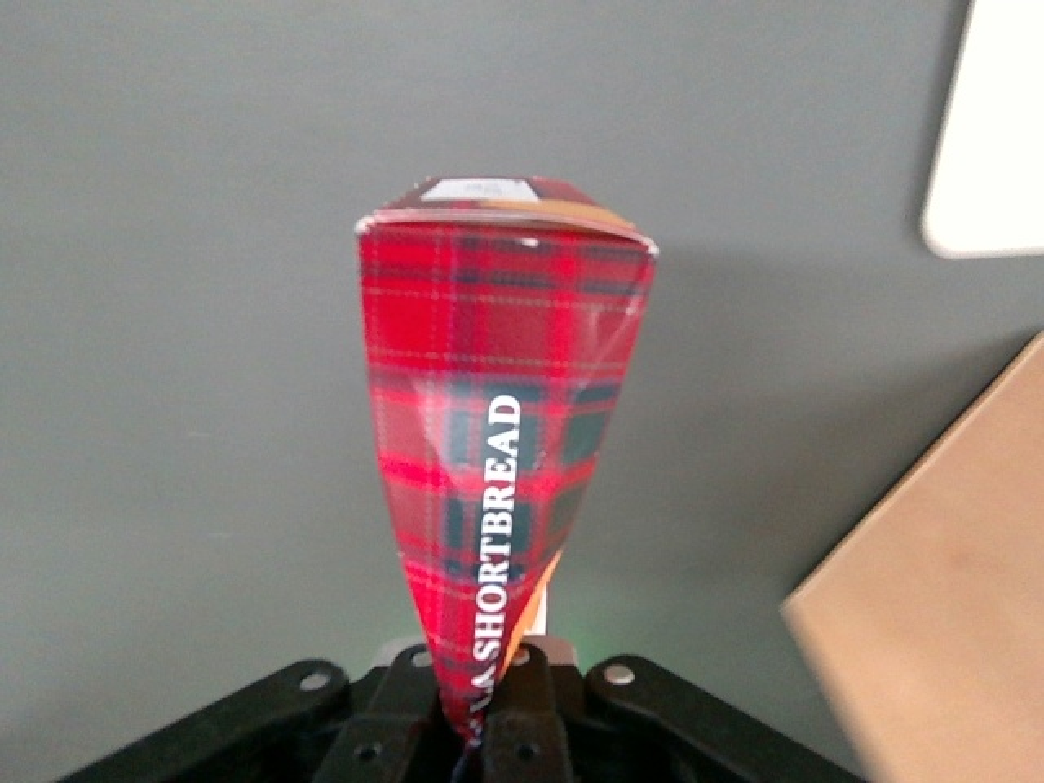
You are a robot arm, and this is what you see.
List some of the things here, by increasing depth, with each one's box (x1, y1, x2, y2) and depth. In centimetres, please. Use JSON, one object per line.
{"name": "white rectangular object", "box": [922, 0, 1044, 259], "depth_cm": 48.2}
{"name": "light brown wooden board", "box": [783, 336, 1044, 783], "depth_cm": 50.8}

